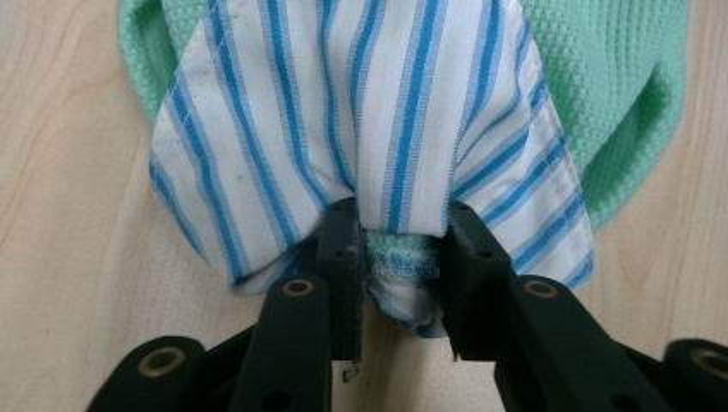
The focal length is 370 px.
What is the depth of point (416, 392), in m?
0.11
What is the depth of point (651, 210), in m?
0.12
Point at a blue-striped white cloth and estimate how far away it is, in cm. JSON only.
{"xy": [373, 100], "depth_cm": 7.9}
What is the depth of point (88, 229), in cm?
10.9
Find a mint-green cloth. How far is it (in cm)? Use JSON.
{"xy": [610, 42], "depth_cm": 10.6}
